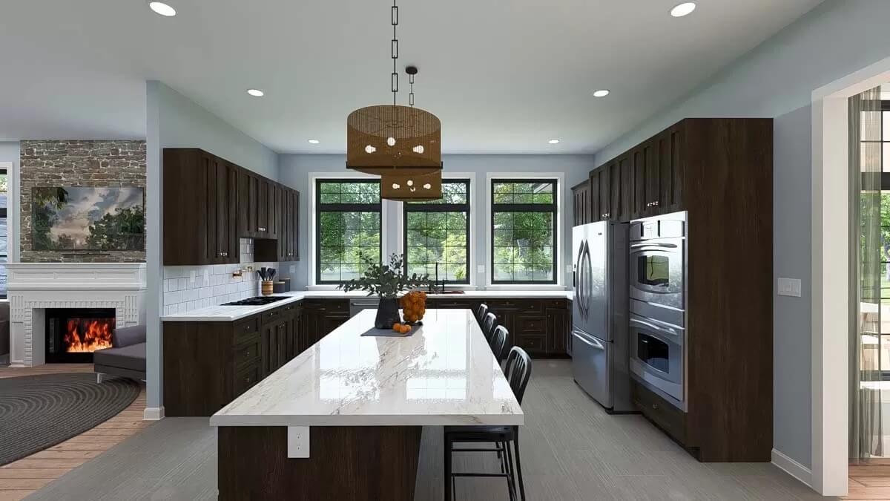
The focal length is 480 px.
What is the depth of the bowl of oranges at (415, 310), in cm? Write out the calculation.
Endpoints: (412, 290), (412, 326)
Real size ≈ 27.0 cm
Size in the image = 326 - 290 = 36 px
Distance from the camera = focal length · real size / size in the image = 480 · 27.0 / 36 = 360.0 cm
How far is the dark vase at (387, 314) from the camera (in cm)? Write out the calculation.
Endpoints: (387, 297), (387, 329)
Real size ≈ 23.5 cm
Size in the image = 329 - 297 = 32 px
Distance from the camera = focal length · real size / size in the image = 480 · 23.5 / 32 = 352.5 cm
